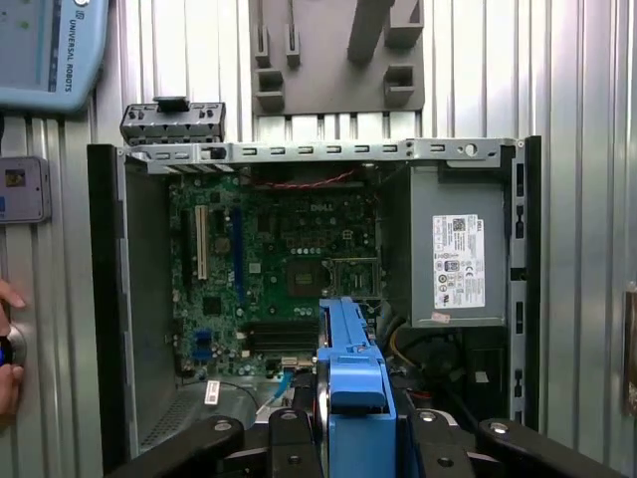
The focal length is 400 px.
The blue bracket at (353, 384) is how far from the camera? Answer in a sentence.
Measured from the camera, the blue bracket at (353, 384) is 12.0 cm away.

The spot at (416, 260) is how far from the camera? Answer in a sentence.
Measured from the camera, the spot at (416, 260) is 32.6 cm away.

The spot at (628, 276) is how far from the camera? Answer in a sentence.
Measured from the camera, the spot at (628, 276) is 48.7 cm away.

